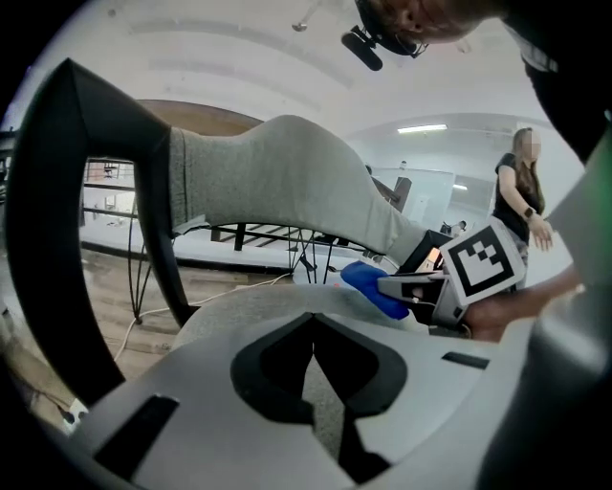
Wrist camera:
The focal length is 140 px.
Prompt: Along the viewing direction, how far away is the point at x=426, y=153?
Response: 8.4 ft

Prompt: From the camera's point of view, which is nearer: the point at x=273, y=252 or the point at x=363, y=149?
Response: the point at x=273, y=252

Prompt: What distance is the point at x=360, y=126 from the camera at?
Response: 7.0 ft

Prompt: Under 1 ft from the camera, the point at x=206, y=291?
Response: no

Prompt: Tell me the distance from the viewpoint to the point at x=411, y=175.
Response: 10.1 ft

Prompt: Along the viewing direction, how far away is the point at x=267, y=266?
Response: 3.3 ft

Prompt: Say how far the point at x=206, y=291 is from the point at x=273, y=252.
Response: 2.1 ft

